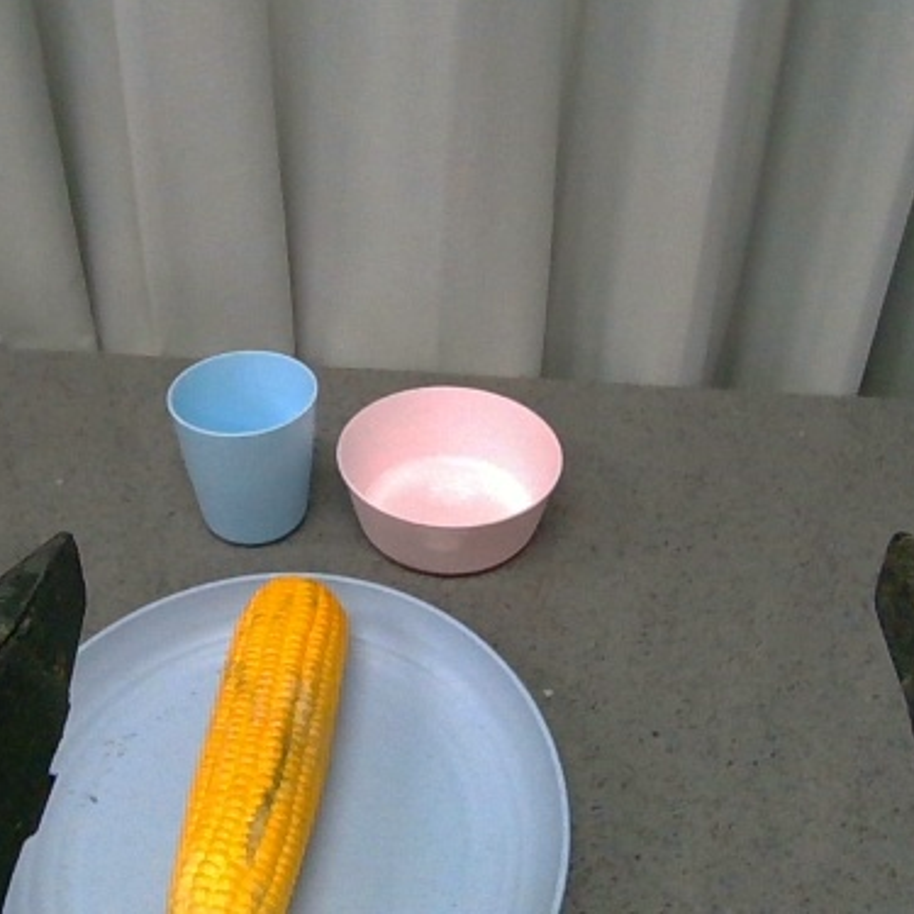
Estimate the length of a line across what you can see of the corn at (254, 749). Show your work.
True size ~ 4.6 cm
Opposite edges: (207, 737), (325, 769)
Size in pixels = sqrt((325 - 207)**2 + (769 - 737)**2) = 122 px
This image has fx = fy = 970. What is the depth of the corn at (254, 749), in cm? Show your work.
Distance = focal length * true size / size in pixels = 970 * 4.6 / 122 = 36.6 cm
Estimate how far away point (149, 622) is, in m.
0.435
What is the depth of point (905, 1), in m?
0.526
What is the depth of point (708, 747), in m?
0.411
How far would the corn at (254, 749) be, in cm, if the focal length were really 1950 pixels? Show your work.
Distance = focal length * true size / size in pixels = 1950 * 4.6 / 122 = 73.5 cm
